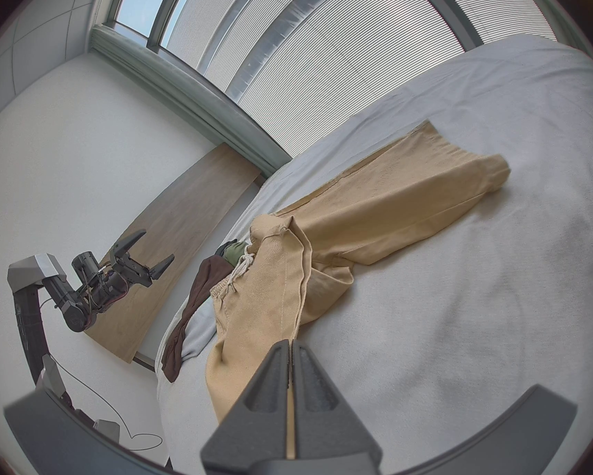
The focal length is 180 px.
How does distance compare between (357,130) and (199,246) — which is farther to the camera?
(199,246)

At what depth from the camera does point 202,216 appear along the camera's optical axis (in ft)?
3.306

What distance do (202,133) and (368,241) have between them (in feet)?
5.106

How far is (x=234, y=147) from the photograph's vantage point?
4.085 feet

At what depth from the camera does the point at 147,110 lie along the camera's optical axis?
946 mm

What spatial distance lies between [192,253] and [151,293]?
306 millimetres

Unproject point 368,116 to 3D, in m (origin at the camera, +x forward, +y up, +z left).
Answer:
(0.555, 0.435, -0.262)

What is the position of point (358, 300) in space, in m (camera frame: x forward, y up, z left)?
(0.166, -0.061, -0.062)

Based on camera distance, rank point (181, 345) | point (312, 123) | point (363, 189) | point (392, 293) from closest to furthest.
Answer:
1. point (392, 293)
2. point (363, 189)
3. point (181, 345)
4. point (312, 123)

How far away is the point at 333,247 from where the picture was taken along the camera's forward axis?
21.3 cm

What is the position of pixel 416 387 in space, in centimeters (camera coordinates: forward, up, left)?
(8.1, -9.7, -8.1)

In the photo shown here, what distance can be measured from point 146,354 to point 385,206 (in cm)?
112.4

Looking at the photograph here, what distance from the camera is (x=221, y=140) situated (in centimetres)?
122.4

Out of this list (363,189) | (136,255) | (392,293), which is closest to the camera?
(392,293)

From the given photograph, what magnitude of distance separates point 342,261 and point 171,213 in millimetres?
1040

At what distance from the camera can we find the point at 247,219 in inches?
33.36

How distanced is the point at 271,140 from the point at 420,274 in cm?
129.5

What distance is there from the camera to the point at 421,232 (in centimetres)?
15.0

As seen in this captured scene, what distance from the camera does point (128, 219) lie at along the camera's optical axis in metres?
0.749

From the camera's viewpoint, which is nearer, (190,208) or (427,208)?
(427,208)

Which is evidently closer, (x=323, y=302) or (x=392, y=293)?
(x=392, y=293)

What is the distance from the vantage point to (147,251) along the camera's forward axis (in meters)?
0.744

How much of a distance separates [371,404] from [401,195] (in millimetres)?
179
